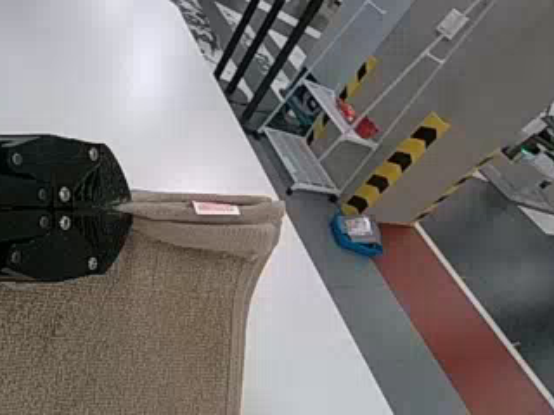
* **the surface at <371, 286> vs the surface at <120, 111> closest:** The surface at <120, 111>.
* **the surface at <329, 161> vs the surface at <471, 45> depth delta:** 0.62 m.
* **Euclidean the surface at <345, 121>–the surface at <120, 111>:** 1.81 m.
